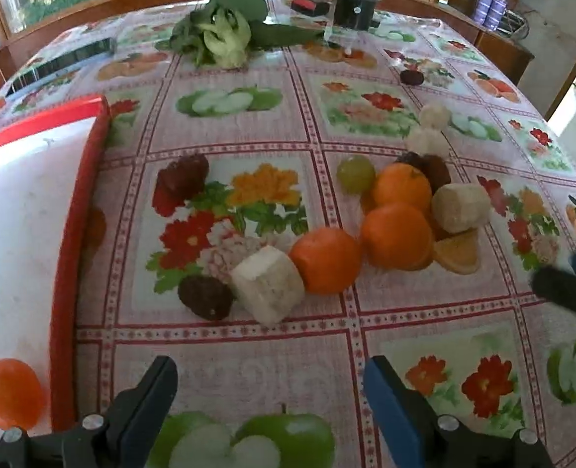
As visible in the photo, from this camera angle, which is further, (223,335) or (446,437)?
(223,335)

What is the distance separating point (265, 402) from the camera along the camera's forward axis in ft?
0.387

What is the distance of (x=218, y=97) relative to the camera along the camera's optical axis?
236mm

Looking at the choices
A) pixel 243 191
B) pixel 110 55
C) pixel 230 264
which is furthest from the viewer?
pixel 110 55

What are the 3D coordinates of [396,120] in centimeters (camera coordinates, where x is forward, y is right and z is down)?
(24.4, 9.5, -10.2)

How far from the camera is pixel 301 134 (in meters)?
0.215

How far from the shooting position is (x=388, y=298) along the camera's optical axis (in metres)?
0.152

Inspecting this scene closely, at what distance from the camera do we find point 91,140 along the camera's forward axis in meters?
0.159

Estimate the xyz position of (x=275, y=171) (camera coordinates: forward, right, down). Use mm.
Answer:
(192, -8, -40)

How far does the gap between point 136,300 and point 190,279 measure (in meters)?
0.034

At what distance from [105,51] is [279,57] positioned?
0.758 ft

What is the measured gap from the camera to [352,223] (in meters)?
0.176

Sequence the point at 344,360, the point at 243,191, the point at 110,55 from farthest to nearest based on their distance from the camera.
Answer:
the point at 110,55 > the point at 243,191 > the point at 344,360

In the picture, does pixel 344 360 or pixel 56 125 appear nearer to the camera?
pixel 344 360

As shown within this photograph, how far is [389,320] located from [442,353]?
0.036 meters

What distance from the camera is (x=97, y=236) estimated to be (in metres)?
0.156

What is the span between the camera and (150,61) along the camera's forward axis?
284 mm

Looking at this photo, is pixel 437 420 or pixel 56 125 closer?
pixel 437 420

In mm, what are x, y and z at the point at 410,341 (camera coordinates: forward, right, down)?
(140, 63, 53)

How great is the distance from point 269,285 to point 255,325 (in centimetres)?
2.8

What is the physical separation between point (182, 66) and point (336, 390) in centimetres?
31.6

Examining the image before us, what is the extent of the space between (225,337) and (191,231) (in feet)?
0.205

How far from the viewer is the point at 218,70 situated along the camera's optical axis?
0.266 meters
